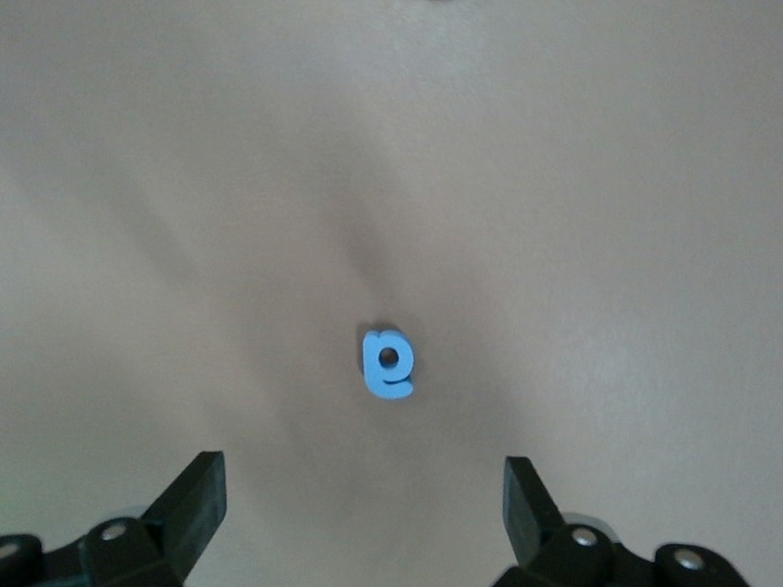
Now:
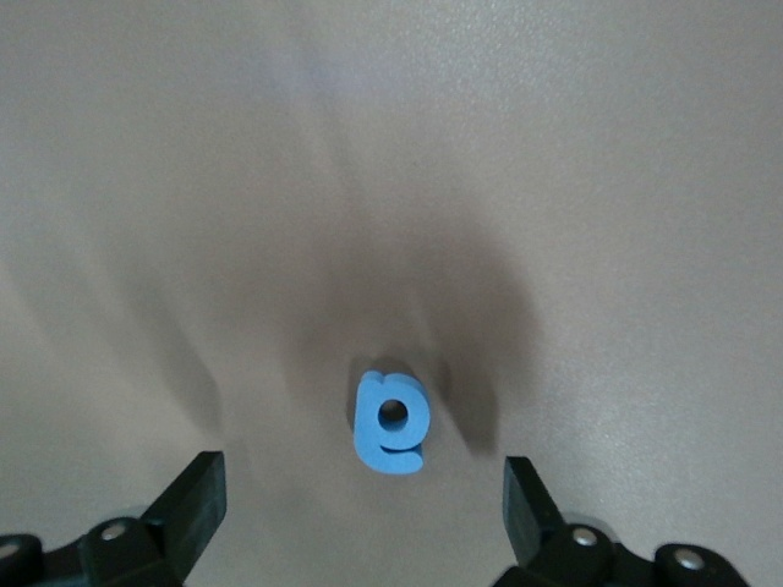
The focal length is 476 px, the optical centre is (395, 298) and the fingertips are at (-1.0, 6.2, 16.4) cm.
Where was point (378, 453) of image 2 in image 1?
[382, 385]
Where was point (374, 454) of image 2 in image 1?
[379, 386]
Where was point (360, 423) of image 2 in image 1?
[367, 366]
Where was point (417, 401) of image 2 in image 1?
[404, 346]
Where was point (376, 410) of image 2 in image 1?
[377, 356]
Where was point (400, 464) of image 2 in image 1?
[397, 391]
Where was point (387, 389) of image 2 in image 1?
[382, 340]
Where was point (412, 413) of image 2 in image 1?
[402, 355]
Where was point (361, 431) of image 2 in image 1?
[369, 371]
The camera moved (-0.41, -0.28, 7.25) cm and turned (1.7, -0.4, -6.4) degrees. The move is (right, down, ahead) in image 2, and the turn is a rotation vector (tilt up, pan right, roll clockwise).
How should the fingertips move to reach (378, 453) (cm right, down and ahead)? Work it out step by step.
Same point in image 1: (382, 385)
Lens distortion: small
Without the rotation = (382, 385) rotated by (-1.7, 0.4, 6.4) degrees = (375, 398)
Disparity in y = 398 - 453 = -55 px
Pixels from centre = 398 - 298 = 100 px
Depth = (focal length × move down - pixels from centre × move ahead) / disparity = (476 × (-0.28) - 100 × 7.25) / (-55) = (-133.28 - 725) / (-55) = -858.28 / (-55) = 15.6 cm
Right of the camera = (x - centre x) × depth / focal length = (378 - 395) × 15.6 / 476 = -0.6 cm
Down from the camera = (y - centre y) × depth / focal length = (453 - 298) × 15.6 / 476 = 5.1 cm
From the fingertips = (right, down, depth) - fingertips = (-0.6, 5.1, 15.6) - (-1.0, 6.2, 16.4) = (0.4, -1.1, -0.8) cm
Between the fingers? maybe
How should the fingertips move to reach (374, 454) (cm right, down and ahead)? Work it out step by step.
Same point in image 1: (379, 386)
Lens distortion: small
Without the rotation = (379, 386) rotated by (-1.7, 0.4, 6.4) degrees = (372, 398)
Disparity in y = 398 - 454 = -56 px
Pixels from centre = 398 - 298 = 100 px
Depth = (focal length × move down - pixels from centre × move ahead) / disparity = (476 × (-0.28) - 100 × 7.25) / (-56) = (-133.28 - 725) / (-56) = -858.28 / (-56) = 15.3 cm
Right of the camera = (x - centre x) × depth / focal length = (374 - 395) × 15.3 / 476 = -0.7 cm
Down from the camera = (y - centre y) × depth / focal length = (454 - 298) × 15.3 / 476 = 5.0 cm
From the fingertips = (right, down, depth) - fingertips = (-0.7, 5.0, 15.3) - (-1.0, 6.2, 16.4) = (0.3, -1.2, -1.1) cm
Between the fingers? maybe
